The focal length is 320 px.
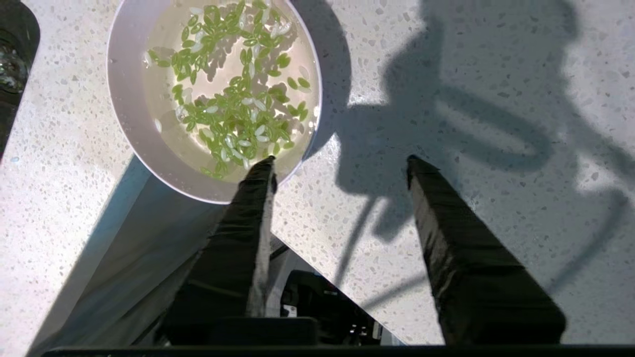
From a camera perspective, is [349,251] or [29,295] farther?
[29,295]

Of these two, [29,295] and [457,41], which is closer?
[457,41]

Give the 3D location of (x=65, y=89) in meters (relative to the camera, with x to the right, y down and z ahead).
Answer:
(-0.175, -0.063, 0.218)

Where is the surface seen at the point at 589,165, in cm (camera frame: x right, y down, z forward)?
(13.4, -0.8, 15.7)

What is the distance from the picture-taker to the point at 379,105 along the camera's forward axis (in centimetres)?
17.3

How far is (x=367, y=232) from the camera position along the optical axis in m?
0.199

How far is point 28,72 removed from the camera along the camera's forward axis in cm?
22.2

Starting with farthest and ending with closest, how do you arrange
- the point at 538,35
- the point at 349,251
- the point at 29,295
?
the point at 29,295, the point at 349,251, the point at 538,35

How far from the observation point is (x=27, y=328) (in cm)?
32.5

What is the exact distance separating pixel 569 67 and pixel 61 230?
1.185 feet

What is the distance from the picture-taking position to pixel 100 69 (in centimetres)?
20.7

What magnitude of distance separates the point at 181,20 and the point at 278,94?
6.4 cm

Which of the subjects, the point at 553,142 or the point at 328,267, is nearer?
the point at 553,142

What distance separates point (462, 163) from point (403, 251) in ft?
0.208

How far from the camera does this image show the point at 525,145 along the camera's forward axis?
16.1cm

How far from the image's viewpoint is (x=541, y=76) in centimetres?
15.0

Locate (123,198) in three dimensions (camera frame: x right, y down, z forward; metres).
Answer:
(-0.159, 0.014, 0.259)

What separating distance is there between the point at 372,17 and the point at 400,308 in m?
0.176

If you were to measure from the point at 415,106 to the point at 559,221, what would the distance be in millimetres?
99

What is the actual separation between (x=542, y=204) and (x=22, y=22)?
0.340 metres

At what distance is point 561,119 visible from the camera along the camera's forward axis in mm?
153

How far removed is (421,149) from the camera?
0.576 feet

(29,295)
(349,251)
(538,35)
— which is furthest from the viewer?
(29,295)
